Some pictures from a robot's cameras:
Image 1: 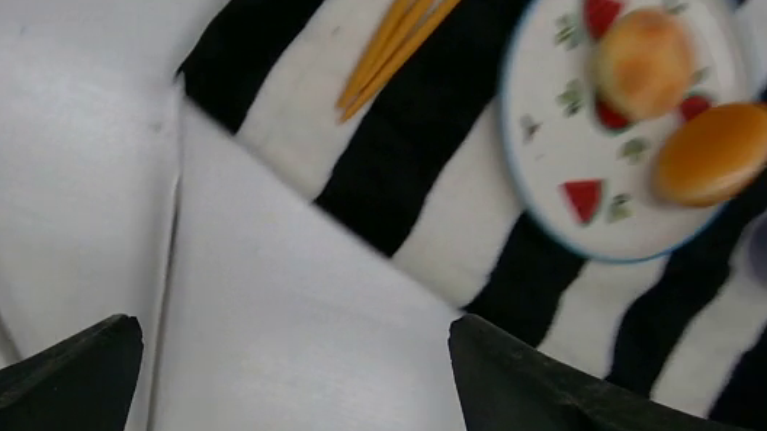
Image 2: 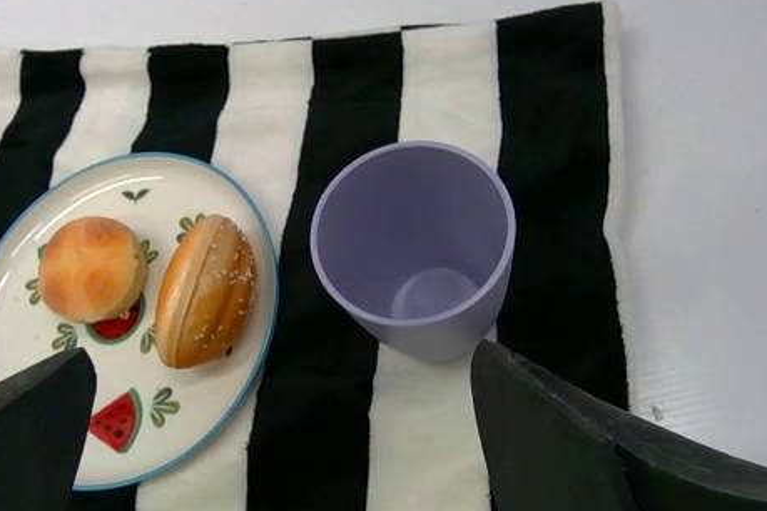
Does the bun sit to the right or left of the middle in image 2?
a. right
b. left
b.
